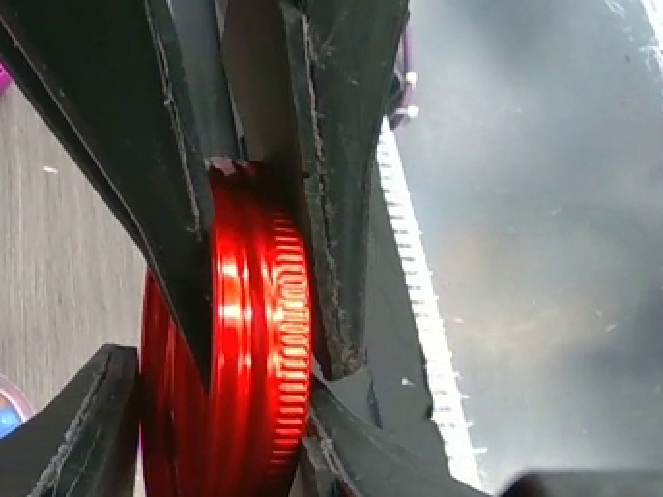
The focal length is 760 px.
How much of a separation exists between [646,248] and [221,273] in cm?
66.2

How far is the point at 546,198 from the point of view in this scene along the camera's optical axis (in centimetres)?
66.3

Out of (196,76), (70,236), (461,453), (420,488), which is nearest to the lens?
(420,488)

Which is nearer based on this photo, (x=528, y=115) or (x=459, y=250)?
(x=459, y=250)

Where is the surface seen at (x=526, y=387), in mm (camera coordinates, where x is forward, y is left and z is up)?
(563, -137, -100)

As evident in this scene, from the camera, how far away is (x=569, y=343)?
0.60 metres

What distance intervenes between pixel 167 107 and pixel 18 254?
369 millimetres

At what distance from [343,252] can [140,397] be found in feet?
0.16

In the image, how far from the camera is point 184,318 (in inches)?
4.13

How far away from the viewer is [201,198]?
0.321 feet

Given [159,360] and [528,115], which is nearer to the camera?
[159,360]

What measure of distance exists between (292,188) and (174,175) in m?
0.02

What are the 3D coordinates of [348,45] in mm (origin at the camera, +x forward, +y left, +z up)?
(91, -2, 24)

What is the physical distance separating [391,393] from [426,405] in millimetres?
26

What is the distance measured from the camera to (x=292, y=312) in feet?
0.34

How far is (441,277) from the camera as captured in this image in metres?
0.57

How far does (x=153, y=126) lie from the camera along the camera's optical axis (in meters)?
0.09

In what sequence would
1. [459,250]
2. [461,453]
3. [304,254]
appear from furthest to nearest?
[459,250], [461,453], [304,254]

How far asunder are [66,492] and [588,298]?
1.984 ft

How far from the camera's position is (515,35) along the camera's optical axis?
2.445ft

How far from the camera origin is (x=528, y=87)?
28.30 inches

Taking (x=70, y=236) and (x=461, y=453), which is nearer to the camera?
(x=70, y=236)

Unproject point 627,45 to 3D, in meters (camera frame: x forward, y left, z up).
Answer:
(0.833, -0.299, 0.207)
